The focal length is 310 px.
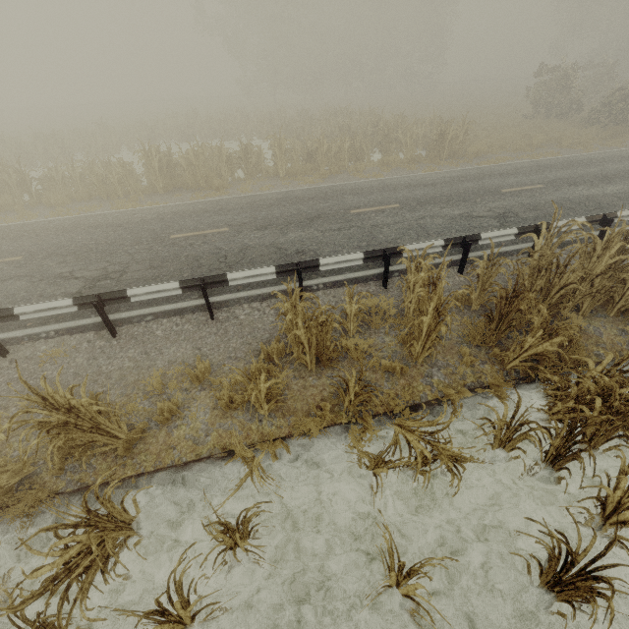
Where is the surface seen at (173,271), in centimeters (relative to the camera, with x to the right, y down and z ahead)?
(-365, -111, 813)

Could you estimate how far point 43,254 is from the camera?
9164 millimetres

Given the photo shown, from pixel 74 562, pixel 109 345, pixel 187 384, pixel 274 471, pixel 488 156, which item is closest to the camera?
pixel 74 562

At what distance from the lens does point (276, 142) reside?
47.1 ft

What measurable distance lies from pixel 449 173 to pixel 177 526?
15.4 metres

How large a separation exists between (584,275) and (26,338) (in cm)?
1103

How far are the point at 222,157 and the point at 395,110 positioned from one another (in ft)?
76.8

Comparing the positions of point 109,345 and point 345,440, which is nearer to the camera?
point 345,440

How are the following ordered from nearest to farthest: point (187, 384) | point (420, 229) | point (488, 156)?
point (187, 384)
point (420, 229)
point (488, 156)

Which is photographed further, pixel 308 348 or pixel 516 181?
pixel 516 181

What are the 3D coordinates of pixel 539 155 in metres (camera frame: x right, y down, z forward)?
(11.65, -8.23, 16.31)

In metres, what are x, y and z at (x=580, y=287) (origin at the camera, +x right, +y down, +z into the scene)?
(4.77, -0.49, 5.64)

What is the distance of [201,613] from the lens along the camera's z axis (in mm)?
3779

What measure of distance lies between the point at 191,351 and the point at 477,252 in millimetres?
7504

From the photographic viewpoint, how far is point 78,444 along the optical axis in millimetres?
4328

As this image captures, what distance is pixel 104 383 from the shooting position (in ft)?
18.4

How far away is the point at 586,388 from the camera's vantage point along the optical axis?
14.5 feet

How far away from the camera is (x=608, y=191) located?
36.6 feet

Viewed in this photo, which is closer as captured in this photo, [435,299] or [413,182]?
[435,299]

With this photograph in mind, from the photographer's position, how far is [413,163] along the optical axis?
52.9 ft

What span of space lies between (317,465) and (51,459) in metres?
3.90

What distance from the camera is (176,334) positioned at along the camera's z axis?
21.5ft

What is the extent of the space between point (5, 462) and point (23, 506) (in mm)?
946
